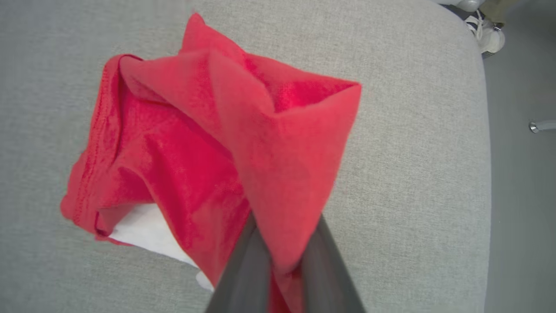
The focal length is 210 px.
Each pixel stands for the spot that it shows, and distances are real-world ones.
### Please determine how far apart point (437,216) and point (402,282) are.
roughly 3 inches

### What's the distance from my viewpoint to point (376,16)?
roughly 10 inches

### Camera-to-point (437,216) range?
roughly 8 inches

